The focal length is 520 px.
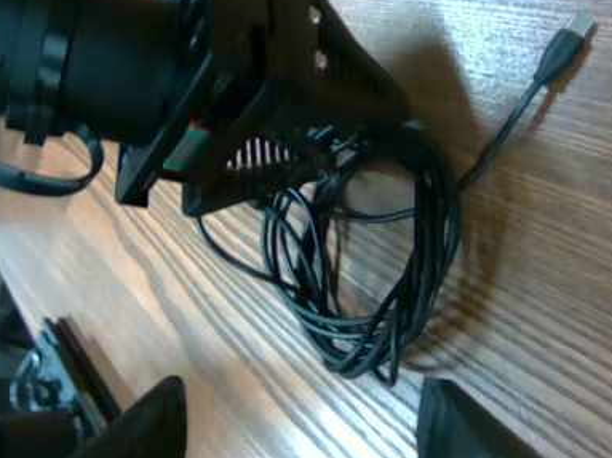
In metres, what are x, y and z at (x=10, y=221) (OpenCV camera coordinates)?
(-0.378, -0.011, 0.664)

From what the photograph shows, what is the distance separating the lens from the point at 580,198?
18.9 centimetres

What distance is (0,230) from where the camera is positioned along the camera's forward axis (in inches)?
27.06

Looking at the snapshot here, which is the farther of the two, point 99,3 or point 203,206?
point 203,206

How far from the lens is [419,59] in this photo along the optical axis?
24.5 cm

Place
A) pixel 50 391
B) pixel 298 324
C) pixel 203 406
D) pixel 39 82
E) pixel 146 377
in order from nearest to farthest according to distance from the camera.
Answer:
pixel 39 82
pixel 298 324
pixel 203 406
pixel 146 377
pixel 50 391

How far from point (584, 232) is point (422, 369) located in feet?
0.289

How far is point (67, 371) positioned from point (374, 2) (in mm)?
365

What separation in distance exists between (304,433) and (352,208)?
0.120 metres

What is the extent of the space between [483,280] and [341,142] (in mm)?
96

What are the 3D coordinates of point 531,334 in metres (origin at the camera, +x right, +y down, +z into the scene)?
(0.086, 0.040, 0.196)

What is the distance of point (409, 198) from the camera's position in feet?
0.793

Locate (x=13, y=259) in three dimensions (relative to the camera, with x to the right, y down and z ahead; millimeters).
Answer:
(-357, 37, 635)

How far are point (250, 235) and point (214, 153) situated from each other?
0.142m

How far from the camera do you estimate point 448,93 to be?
0.233 metres

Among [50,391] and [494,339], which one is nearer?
[494,339]

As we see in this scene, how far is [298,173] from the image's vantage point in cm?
23.9

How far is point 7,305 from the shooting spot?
2.146 m

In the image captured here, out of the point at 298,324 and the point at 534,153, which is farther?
the point at 298,324

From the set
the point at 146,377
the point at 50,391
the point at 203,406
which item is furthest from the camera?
the point at 50,391

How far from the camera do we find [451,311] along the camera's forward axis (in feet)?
0.724

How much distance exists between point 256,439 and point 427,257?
155mm

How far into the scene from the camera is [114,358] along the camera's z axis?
0.427m
